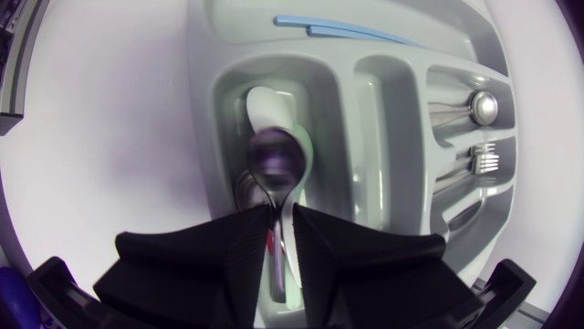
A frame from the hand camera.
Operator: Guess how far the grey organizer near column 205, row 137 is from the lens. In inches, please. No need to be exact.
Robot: approx. 3in
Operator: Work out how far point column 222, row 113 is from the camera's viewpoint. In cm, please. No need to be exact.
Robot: approx. 10cm
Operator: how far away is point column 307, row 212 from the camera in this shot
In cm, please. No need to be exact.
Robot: approx. 8cm
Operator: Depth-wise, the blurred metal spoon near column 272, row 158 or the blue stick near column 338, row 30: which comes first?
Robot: the blurred metal spoon
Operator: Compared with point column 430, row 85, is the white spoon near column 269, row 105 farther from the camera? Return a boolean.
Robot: false
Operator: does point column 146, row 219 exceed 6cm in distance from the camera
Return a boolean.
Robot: true
